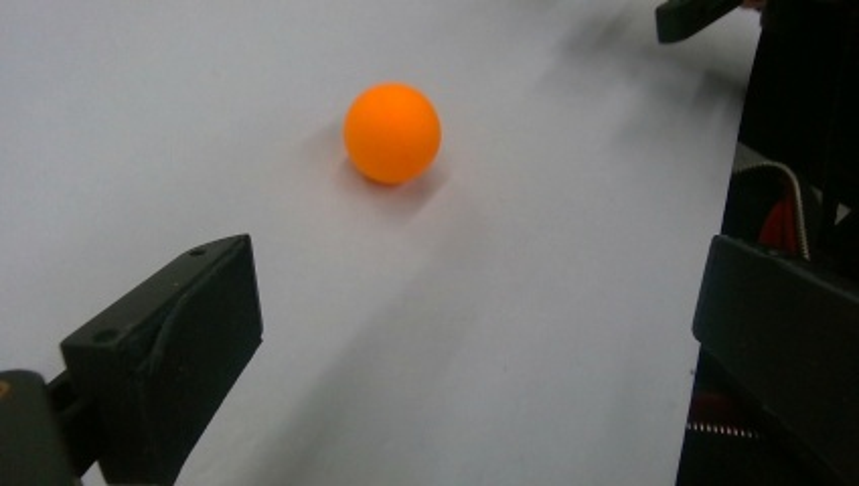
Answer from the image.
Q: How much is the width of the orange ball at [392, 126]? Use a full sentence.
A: A gripper closing on the orange ball at [392, 126] needs an opening of about 0.038 m.
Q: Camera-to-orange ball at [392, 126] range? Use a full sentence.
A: The camera sees the orange ball at [392, 126] at a depth of 0.167 m.
